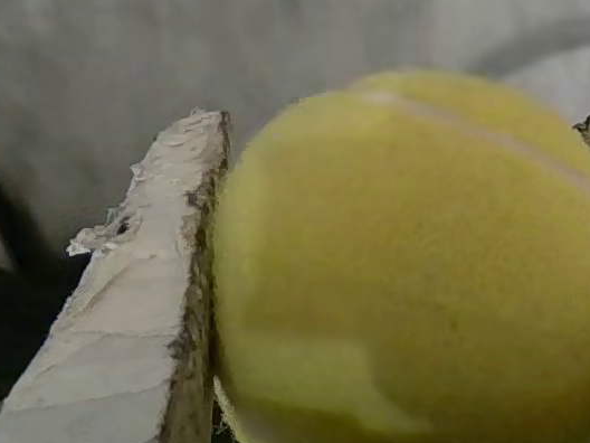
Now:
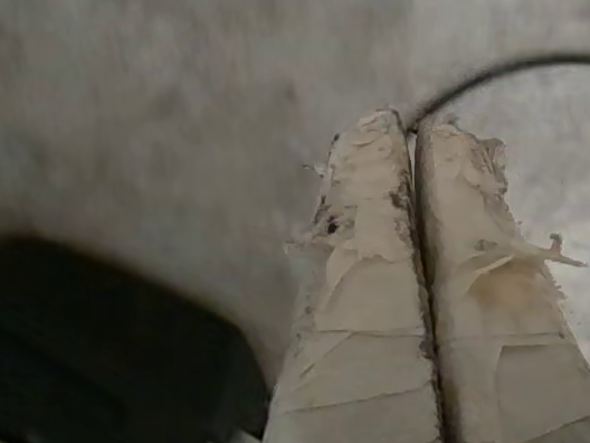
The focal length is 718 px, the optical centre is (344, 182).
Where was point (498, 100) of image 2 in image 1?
[525, 82]
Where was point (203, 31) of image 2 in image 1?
[236, 49]
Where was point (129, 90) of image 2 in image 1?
[171, 111]
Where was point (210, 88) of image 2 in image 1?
[247, 102]
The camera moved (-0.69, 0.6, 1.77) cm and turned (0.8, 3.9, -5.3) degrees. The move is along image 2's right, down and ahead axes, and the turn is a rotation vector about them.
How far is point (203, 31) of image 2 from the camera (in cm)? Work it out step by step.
Same point in image 1: (236, 49)
Lens distortion: small
Without the rotation = (236, 49) rotated by (-0.8, -3.9, 5.3) degrees = (198, 46)
Shift in y = 46 − 31 = 15 px
Pixels from centre = 46 − 182 = -136 px
Depth = (focal length × move down − pixels from centre × move ahead) / shift = (718 × 0.6 − (-136) × 1.77) / 15 = (430.8 − (-240.72)) / 15 = 671.52 / 15 = 44.8 cm
